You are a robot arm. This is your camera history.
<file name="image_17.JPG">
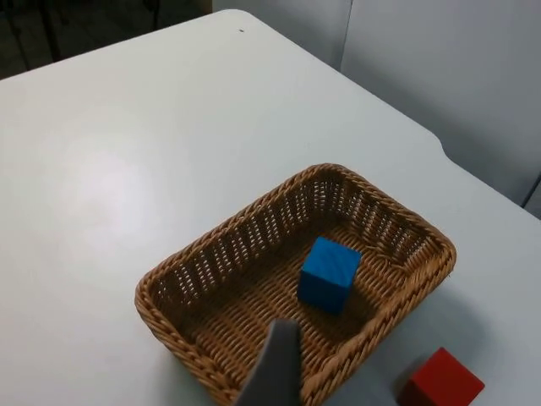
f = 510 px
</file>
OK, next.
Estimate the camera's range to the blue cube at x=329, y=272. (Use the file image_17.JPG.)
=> 50.9 centimeters
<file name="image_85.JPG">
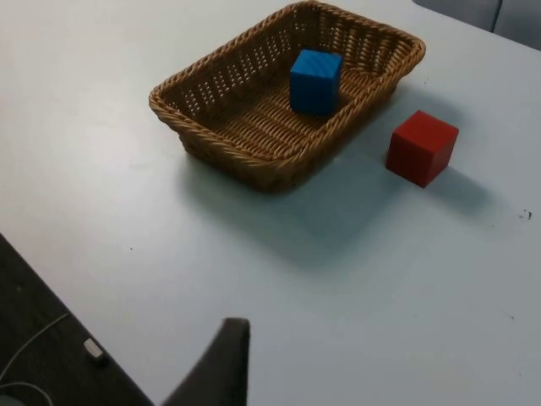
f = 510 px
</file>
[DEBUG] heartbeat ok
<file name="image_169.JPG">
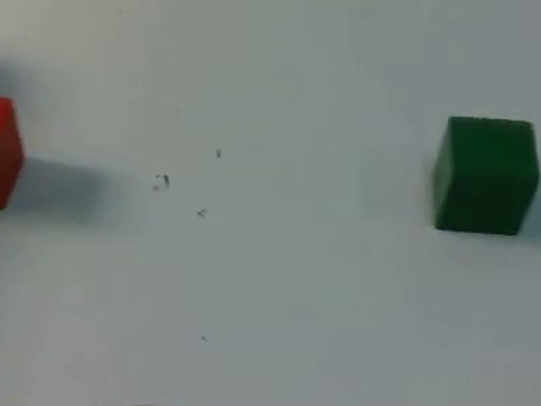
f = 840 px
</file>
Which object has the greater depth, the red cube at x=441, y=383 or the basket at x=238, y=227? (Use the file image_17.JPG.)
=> the basket
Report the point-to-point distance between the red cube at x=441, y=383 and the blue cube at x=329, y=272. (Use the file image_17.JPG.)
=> 14.0 centimeters
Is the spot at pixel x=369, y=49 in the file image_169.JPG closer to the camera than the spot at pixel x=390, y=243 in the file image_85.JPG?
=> no
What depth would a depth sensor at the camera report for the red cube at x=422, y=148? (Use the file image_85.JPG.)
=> 51.2 centimeters
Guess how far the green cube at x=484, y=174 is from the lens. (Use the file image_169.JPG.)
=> 48.9 centimeters
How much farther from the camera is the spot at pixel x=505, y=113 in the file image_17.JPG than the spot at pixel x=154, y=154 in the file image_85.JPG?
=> 12.6 centimeters
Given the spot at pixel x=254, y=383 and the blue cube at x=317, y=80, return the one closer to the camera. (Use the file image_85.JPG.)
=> the spot at pixel x=254, y=383
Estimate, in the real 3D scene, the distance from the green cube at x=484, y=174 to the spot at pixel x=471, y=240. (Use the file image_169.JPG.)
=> 4.9 centimeters
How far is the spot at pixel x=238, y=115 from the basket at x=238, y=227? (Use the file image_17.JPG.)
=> 28.7 centimeters
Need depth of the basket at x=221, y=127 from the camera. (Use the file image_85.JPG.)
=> 60.1 centimeters
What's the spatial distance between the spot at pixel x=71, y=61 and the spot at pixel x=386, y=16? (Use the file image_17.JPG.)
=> 50.7 centimeters
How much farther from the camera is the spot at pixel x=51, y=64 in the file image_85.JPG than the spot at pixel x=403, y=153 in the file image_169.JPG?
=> 14.7 centimeters
